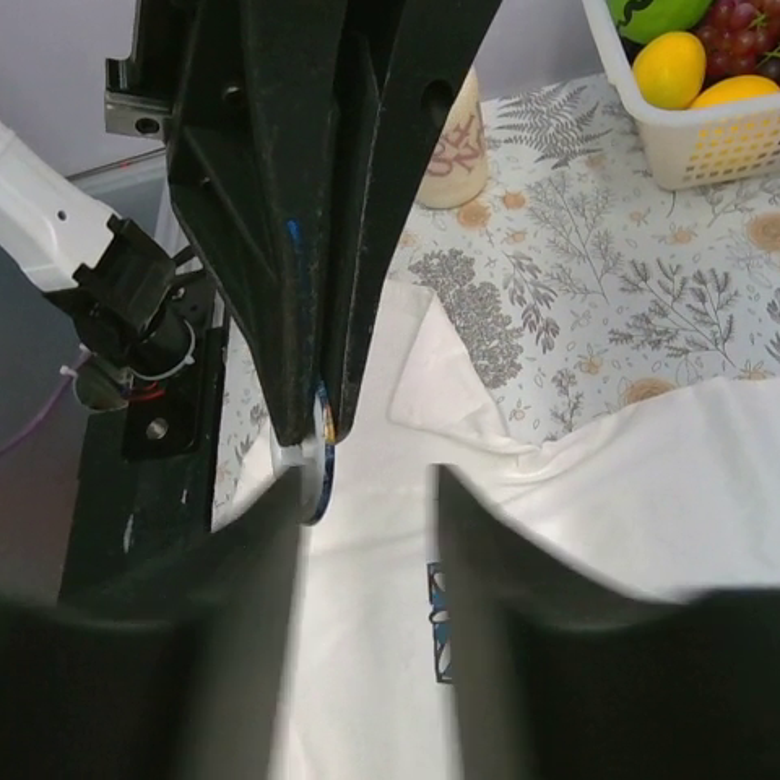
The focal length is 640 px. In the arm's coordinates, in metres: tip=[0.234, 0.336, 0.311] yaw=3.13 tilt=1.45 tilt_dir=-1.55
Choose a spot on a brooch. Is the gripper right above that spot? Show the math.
Brooch: at (320, 467)
Where the gripper would land: (493, 679)
Error right in the picture ≈ -0.010 m
Error up in the picture ≈ 0.002 m
Picture right, in the arm's axes = (cos(yaw), sin(yaw)) = (cos(3.13), sin(3.13)) = (-1.000, 0.012)
Picture up, in the arm's axes = (-sin(yaw), cos(yaw)) = (-0.012, -1.000)
Move = error right * picture right + error up * picture up = -0.010 * (-1.000, 0.012) + 0.002 * (-0.012, -1.000) = (0.010, -0.002) m
New position = tip + move = (0.234, 0.336) + (0.010, -0.002) = (0.244, 0.334) m
Length of the move = sqrt(0.010^2 + (-0.002)^2) = 0.010 m
Lined up (within 0.02 m)? 0.010 < 0.02, so yes
